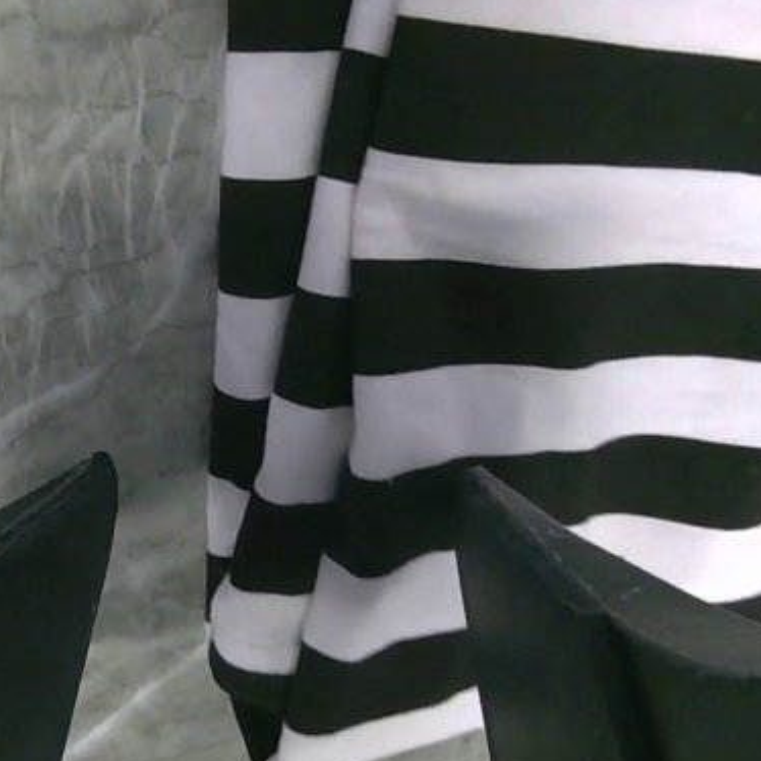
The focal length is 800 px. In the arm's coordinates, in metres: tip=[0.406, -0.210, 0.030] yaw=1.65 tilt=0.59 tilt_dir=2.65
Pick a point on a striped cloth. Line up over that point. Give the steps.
Striped cloth: pixel (595, 178)
Spot straight below the gripper: (282, 482)
Error right in the image: about 0.053 m
Error up in the image: about 0.055 m
Image right, in the arm's axes = (cos(yaw), sin(yaw)) = (cos(1.65), sin(1.65)) = (-0.079, 0.997)
Image up, in the arm's axes = (-sin(yaw), cos(yaw)) = (-0.997, -0.079)
Move = error right * image right + error up * image up = 0.053 * (-0.079, 0.997) + 0.055 * (-0.997, -0.079) = (-0.059, 0.048) m
New position = tip + move = (0.406, -0.210) + (-0.059, 0.048) = (0.347, -0.162) m
Length of the move = sqrt((-0.059)^2 + 0.048^2) = 0.076 m
Lined up already (within 0.02 m)? 0.076 >= 0.02, so no
